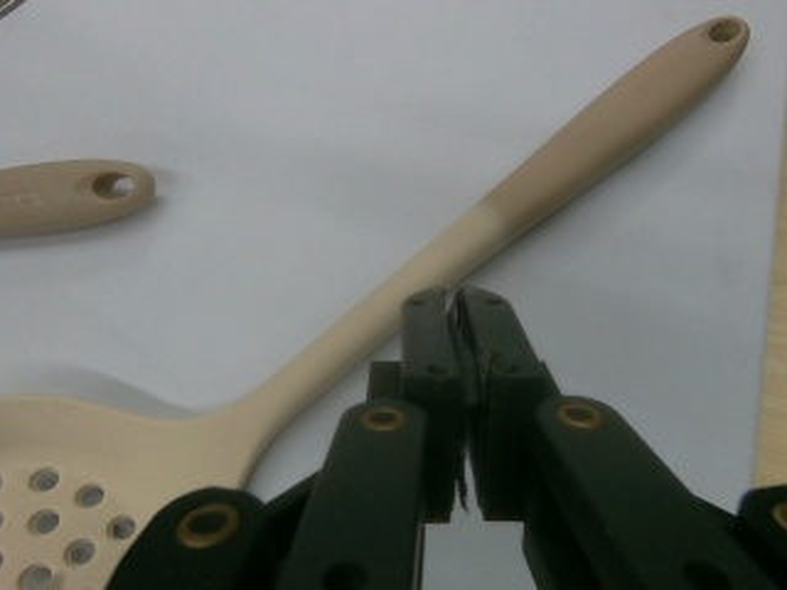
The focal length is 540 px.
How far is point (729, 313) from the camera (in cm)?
16.5
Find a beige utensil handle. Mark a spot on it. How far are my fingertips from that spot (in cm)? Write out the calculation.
Where the fingertips would meet: at (444, 326), depth ≈ 11.2 cm
Beige utensil handle: at (35, 200), depth ≈ 18.4 cm
Forward = object depth - fingertip depth = 18.4 - 11.2 = 7.2 cm
Right of the fingertips ≈ -13.6 cm
Down from the fingertips ≈ -3.9 cm
Distance = √(forward² + right² + down²) = √(7.2² + (-13.6)² + (-3.9)²) = 15.9 cm
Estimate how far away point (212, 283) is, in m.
0.18
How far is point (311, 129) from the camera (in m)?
0.20
